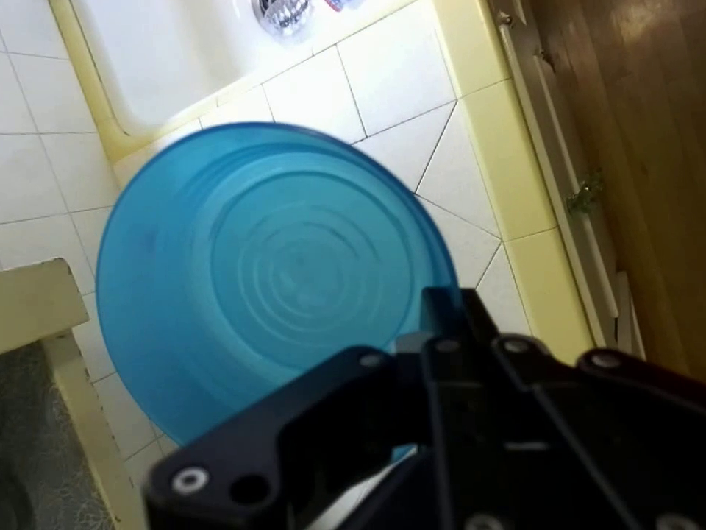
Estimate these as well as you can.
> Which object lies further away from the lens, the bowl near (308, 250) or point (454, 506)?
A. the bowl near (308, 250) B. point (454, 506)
A
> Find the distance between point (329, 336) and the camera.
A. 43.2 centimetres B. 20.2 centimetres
B
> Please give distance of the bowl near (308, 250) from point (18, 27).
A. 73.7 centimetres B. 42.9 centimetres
A
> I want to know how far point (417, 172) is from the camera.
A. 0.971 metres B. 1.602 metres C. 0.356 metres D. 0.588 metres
D
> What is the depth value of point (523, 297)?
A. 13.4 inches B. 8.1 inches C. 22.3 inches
C
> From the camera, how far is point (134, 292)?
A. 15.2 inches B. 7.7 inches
B
